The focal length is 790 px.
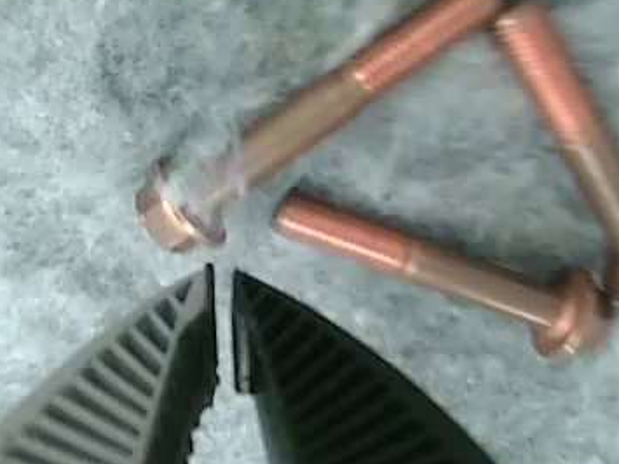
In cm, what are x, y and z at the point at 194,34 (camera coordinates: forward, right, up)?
(13.8, -2.0, 3.5)

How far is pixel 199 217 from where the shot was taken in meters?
0.150

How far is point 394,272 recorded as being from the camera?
162 millimetres

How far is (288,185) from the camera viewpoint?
15.6 centimetres

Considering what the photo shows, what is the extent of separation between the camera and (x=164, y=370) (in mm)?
104

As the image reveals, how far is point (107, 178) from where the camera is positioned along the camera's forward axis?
0.505 ft

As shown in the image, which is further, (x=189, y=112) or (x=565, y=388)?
(x=565, y=388)

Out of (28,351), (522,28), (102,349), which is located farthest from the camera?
(28,351)

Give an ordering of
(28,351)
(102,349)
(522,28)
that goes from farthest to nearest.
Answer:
(28,351), (522,28), (102,349)

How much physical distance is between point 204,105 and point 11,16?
0.120ft

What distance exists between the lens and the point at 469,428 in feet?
0.644

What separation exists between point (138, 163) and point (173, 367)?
5.9cm

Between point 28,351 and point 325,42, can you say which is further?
point 28,351

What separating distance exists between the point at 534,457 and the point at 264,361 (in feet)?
0.385

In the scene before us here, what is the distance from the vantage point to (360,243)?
157 mm

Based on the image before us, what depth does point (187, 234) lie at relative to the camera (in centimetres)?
14.9

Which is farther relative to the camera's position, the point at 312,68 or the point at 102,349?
the point at 312,68

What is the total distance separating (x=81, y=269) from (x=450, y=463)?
101 mm

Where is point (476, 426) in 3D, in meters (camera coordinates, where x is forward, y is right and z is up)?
(0.196, 0.041, -0.048)

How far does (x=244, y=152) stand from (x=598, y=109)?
0.223 ft

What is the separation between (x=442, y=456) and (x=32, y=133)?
0.324 ft

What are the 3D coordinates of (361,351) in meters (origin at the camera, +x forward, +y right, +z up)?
(0.110, 0.007, -0.017)

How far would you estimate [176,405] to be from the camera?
103mm
